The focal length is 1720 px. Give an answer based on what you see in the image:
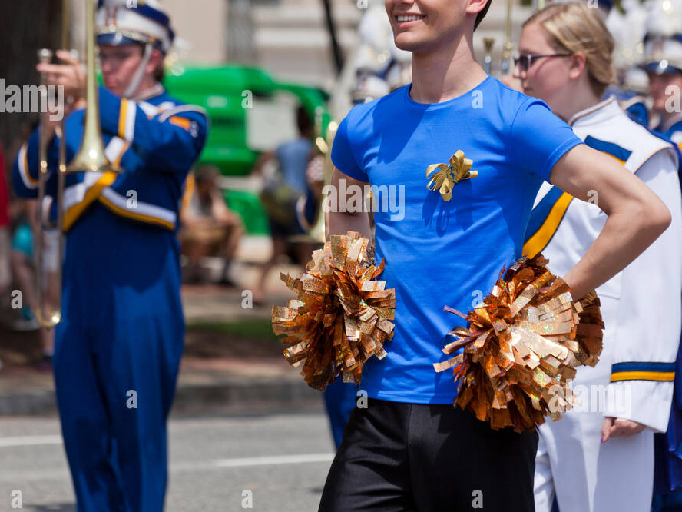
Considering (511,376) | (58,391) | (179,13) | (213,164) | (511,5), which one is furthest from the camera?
(179,13)

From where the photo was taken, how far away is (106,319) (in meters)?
6.35

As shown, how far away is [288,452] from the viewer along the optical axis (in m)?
10.00

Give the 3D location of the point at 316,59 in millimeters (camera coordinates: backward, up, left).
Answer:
(-29221, 3336, 424)

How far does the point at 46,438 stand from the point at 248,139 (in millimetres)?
14205

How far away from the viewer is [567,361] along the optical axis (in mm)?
3786

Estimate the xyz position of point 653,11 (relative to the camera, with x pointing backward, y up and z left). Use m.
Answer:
(-8.58, 1.22, -1.57)

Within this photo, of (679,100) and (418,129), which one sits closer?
(418,129)

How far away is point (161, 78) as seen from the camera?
682cm

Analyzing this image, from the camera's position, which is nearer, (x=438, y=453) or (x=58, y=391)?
(x=438, y=453)

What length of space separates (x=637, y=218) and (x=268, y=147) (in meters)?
20.3

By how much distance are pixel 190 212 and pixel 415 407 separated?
48.8ft

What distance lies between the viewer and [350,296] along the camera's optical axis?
3835 mm

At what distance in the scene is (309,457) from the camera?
9845 mm

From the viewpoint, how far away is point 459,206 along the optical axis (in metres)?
3.84

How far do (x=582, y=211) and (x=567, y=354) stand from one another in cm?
123

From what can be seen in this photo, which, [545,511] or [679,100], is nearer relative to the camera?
[545,511]

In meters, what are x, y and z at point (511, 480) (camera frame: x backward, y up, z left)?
(-3.82, -0.50, -0.38)

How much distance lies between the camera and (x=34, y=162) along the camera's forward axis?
6645 millimetres

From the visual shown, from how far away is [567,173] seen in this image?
12.4 ft

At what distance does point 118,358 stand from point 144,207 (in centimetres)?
57

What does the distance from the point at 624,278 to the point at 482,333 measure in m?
1.34

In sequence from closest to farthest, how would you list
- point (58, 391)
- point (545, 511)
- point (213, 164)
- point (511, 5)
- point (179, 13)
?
point (545, 511)
point (58, 391)
point (511, 5)
point (213, 164)
point (179, 13)
